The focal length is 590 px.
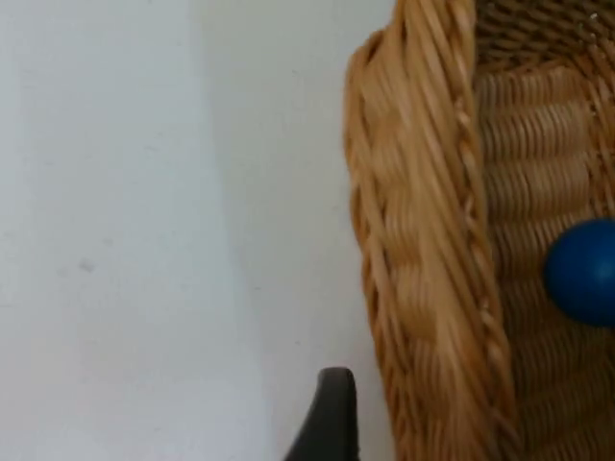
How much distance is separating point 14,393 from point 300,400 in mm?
76

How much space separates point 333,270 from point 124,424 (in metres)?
0.086

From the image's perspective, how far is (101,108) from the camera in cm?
16.6

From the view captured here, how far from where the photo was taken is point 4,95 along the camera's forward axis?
0.152 m

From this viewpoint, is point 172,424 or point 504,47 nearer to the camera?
point 172,424

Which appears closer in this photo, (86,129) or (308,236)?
(86,129)

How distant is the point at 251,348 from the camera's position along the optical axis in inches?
7.52

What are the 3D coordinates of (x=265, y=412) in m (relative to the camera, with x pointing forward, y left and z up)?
(0.192, 0.015, -0.056)

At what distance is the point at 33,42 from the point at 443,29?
10.9cm

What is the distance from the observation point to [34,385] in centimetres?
15.4

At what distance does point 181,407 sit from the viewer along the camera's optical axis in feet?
0.578

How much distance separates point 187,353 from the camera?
0.178 m

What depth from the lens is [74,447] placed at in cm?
15.9

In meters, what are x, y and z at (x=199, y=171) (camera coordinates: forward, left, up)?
(0.183, 0.035, 0.022)

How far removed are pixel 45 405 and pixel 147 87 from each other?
0.093 meters

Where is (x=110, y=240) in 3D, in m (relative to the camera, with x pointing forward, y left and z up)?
(0.166, 0.056, 0.000)

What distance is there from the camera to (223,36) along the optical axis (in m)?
0.190

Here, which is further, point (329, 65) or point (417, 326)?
point (329, 65)

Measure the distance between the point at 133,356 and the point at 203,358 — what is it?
22 millimetres

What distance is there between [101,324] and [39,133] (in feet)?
0.176

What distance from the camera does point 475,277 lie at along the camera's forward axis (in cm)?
16.4
